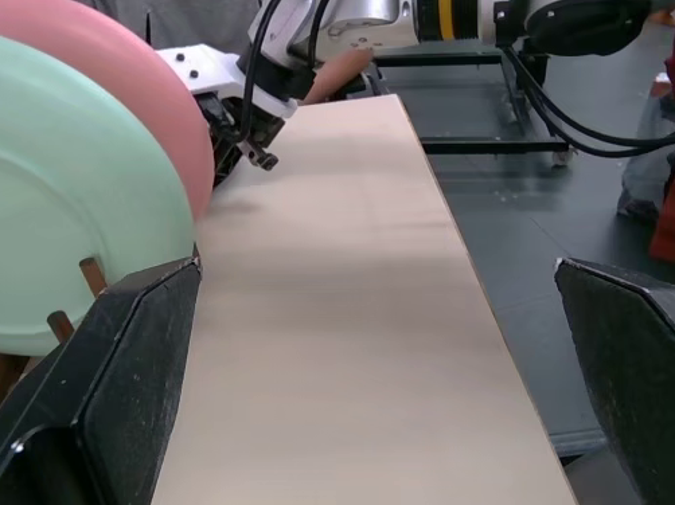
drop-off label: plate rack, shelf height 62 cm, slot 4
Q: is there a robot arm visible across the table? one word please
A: yes
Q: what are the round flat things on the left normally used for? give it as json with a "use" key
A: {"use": "serving and eating food"}
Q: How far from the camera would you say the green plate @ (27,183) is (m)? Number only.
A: 0.211
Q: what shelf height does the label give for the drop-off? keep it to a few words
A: 62 cm
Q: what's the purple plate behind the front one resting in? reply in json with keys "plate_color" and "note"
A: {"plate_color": "pink", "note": "the plate behind the front one is pink, not purple, and what it rests in is mostly hidden, though brown pegs show by the front plate"}
